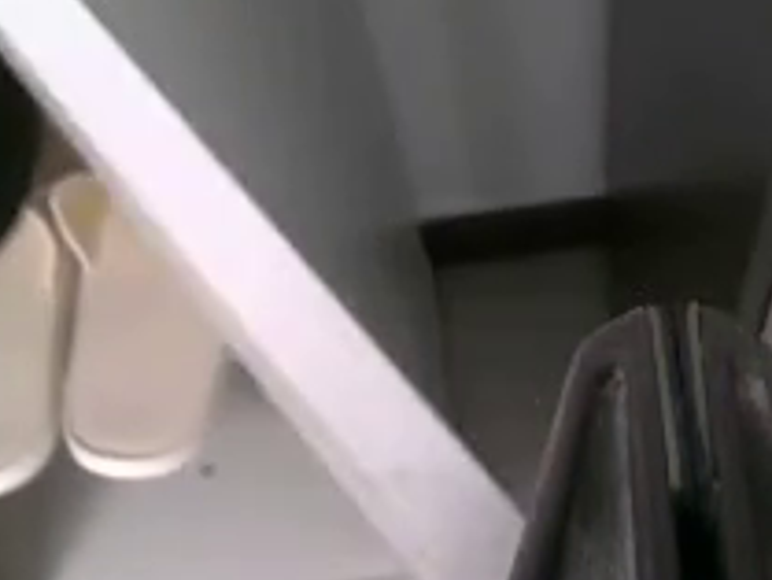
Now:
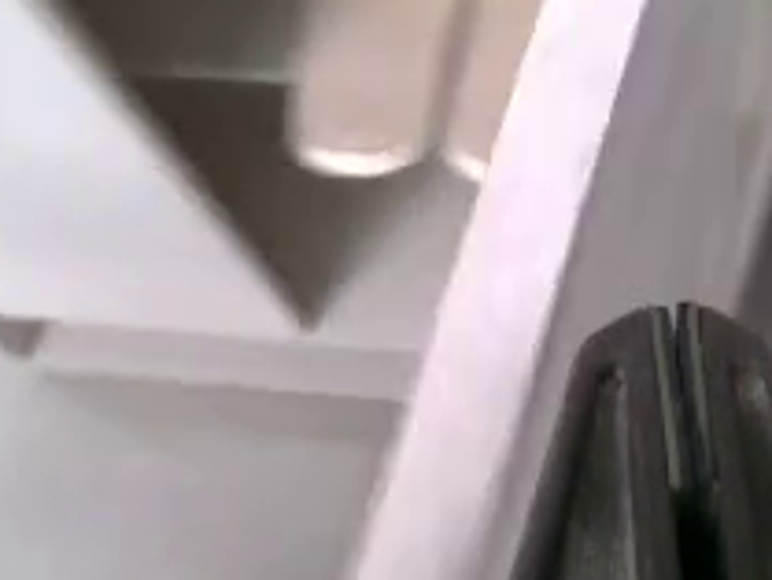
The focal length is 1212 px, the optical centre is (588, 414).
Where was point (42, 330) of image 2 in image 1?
out of view
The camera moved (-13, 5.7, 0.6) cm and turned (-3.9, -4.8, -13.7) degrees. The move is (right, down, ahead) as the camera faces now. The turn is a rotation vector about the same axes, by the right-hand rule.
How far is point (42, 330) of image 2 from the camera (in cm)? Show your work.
Same point in image 1: out of view, so can't triangulate
Estimated depth ≈ 105.0 cm
